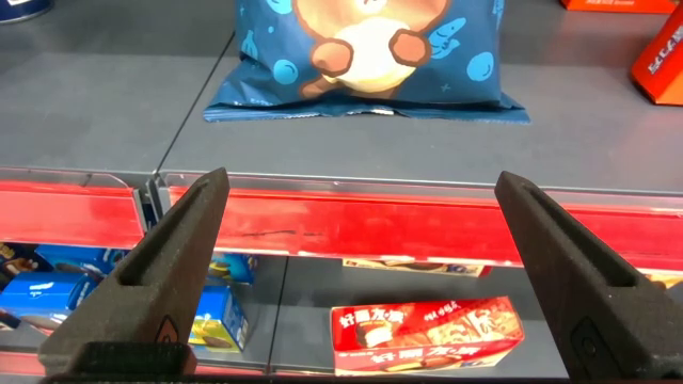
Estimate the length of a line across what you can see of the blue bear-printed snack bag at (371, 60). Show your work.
True span ≈ 15.5 cm
Endpoints: (241, 60), (497, 60)
Span in the image = 497 − 241 = 256 px
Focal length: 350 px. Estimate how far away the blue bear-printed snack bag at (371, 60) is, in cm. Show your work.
Depth = focal length × true span ÷ span in the image = 350 × 15.5 ÷ 256 = 21.2 cm
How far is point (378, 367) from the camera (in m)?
0.46
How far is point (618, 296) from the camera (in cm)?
7.3
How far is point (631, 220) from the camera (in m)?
0.19
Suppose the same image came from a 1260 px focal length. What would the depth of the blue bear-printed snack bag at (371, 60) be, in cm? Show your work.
Depth = focal length × true span ÷ span in the image = 1260 × 15.5 ÷ 256 = 76.3 cm
